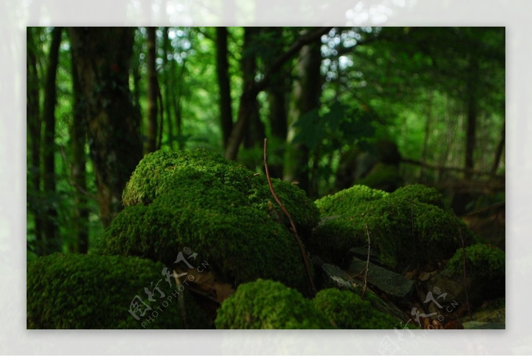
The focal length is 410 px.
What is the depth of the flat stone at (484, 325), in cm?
209.8
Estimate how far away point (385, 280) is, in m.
2.000
